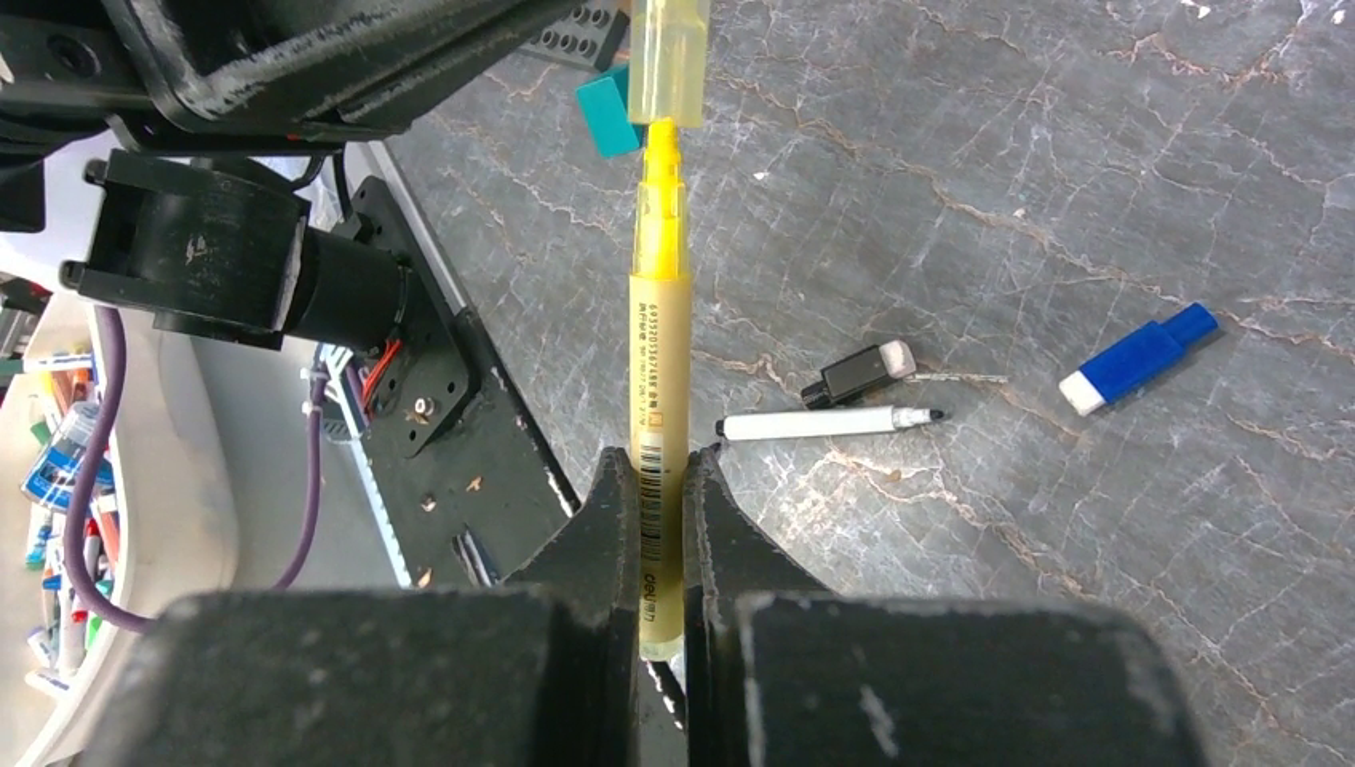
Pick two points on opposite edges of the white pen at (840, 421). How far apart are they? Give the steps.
Real size: about 8.5 cm
Edge pixels: (716, 428), (943, 416)
Apparent size = sqrt((943 - 716)^2 + (428 - 416)^2) = 227 px
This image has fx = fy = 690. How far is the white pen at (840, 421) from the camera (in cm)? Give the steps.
Distance = focal length * real size / apparent size = 690 * 8.5 / 227 = 25.8 cm
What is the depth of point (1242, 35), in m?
0.201
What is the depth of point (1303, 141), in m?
0.189
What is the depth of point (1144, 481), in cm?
19.8
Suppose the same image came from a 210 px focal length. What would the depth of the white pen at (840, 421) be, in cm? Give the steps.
Distance = focal length * real size / apparent size = 210 * 8.5 / 227 = 7.9 cm
